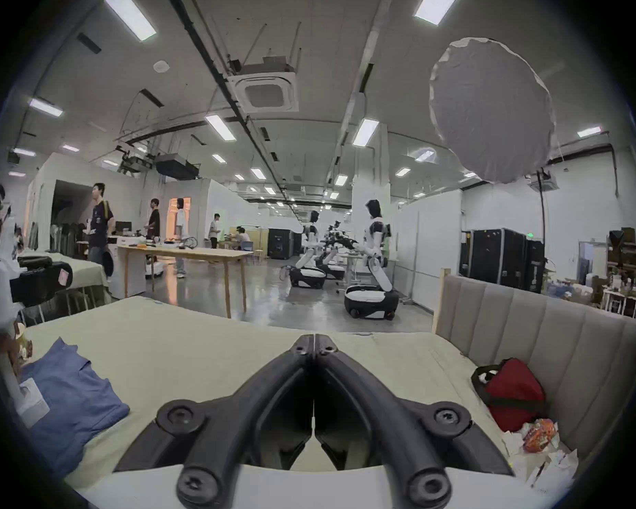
[request] Give the depth of the spot at pixel (437, 258) relative to the camera.
[A] 1.67 metres
[B] 2.47 metres
[C] 3.67 metres
[reply] B
[request] Give the depth of the spot at pixel (371, 344) relative to the camera.
[A] 0.83 metres
[B] 0.39 metres
[reply] A
[request] Give the depth of the spot at pixel (377, 373) relative to the camera.
[A] 0.60 metres
[B] 1.25 metres
[reply] A
[request] Give the depth of the spot at pixel (400, 320) relative to the camera.
[A] 0.24 metres
[B] 0.50 metres
[C] 1.07 metres
[D] 2.29 metres
[reply] D
[request] Give the depth of the spot at pixel (274, 200) relative to the camera.
[A] 8.14 metres
[B] 27.57 metres
[C] 14.98 metres
[D] 50.73 metres
[reply] A
[request] Give the depth of the spot at pixel (409, 315) relative to the camera.
[A] 0.42 metres
[B] 0.77 metres
[C] 2.49 metres
[D] 1.38 metres
[reply] C
[request] What is the depth value of the spot at pixel (318, 138)?
[A] 6.70 metres
[B] 11.28 metres
[C] 18.99 metres
[reply] A
[request] How far is the spot at pixel (437, 258) away from the spot at pixel (400, 320)?
[A] 0.60 metres
[B] 1.05 metres
[C] 0.19 metres
[D] 0.34 metres
[reply] B
